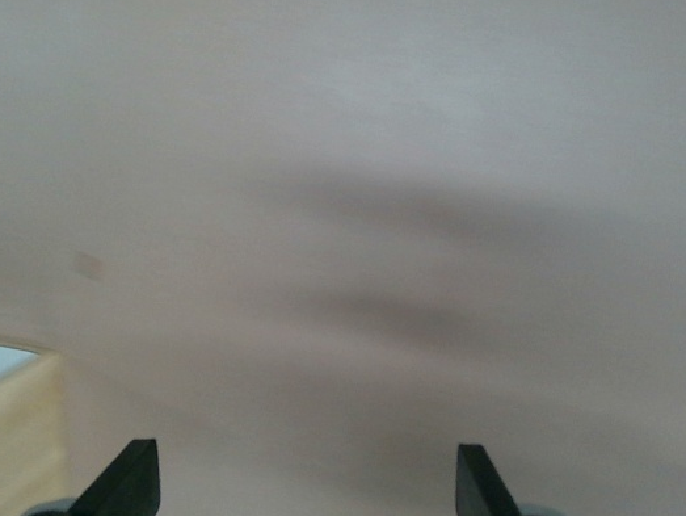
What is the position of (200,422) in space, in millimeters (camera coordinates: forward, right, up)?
(510, -145, -166)

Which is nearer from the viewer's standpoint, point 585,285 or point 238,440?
point 585,285

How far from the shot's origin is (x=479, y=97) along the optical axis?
0.398 meters

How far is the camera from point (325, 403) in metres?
0.482

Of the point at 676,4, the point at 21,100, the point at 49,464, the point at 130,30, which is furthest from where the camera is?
the point at 49,464

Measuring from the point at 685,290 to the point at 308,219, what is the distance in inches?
12.42

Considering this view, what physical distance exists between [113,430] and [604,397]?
0.483 metres

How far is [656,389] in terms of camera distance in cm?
42.9

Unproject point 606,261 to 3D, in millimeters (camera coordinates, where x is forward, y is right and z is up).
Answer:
(411, 215, -3)

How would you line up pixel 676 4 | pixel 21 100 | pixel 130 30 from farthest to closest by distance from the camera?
pixel 21 100 → pixel 130 30 → pixel 676 4

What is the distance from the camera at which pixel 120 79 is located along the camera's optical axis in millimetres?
441

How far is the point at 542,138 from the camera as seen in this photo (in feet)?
1.304

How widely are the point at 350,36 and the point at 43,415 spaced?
46.7cm

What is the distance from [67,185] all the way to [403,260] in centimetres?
31.8

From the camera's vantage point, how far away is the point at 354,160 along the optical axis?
425 millimetres

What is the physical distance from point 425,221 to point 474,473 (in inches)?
12.29

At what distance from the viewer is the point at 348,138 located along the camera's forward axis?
0.421 metres

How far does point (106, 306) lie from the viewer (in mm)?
496

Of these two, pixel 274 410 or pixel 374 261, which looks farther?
pixel 274 410

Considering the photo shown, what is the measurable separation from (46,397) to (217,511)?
8.32 inches

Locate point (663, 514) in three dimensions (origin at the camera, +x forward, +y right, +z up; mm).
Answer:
(454, 293, -235)

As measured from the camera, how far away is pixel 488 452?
0.467 metres
